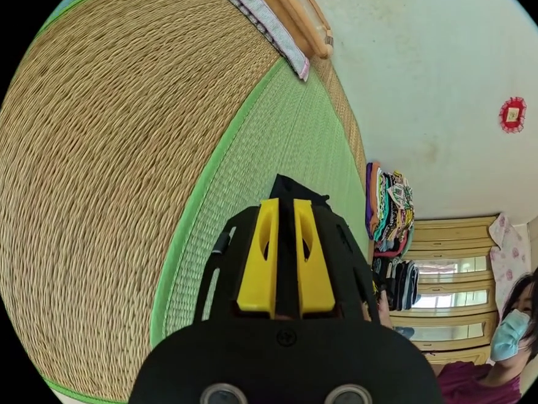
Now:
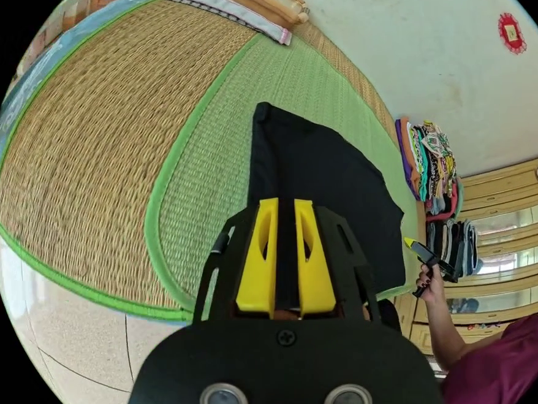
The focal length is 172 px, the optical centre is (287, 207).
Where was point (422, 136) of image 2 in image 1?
[389, 185]
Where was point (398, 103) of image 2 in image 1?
[376, 150]
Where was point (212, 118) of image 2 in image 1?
[221, 189]
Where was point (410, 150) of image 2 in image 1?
[375, 195]
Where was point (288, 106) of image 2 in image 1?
[294, 165]
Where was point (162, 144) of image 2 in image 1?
[158, 233]
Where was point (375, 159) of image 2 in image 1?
[347, 210]
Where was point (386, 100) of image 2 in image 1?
[366, 144]
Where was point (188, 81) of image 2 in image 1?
[195, 121]
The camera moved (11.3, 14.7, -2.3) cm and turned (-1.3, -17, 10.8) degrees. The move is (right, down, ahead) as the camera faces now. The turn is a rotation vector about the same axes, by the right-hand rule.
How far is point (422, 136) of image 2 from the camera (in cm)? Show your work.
Match in image 1: (389, 185)
Lens distortion: too large to triangulate
Depth by eye ≈ 107.5 cm
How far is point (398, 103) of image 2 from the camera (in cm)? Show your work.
Match in image 1: (376, 150)
Lens distortion: too large to triangulate
Depth by eye ≈ 111.8 cm
